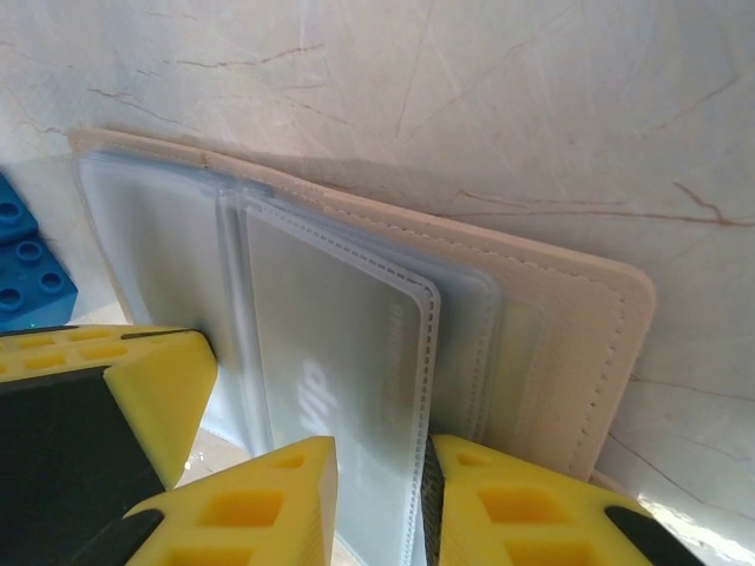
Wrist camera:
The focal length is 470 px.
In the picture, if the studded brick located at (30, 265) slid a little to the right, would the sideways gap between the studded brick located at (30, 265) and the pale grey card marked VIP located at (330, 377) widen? no
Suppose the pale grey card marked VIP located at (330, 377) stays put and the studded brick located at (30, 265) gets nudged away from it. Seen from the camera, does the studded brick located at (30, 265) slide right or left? left
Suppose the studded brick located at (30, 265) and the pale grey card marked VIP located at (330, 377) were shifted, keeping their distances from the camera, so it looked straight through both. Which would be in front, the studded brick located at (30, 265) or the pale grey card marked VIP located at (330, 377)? the pale grey card marked VIP
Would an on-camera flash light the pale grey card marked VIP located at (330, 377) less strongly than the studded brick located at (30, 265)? no
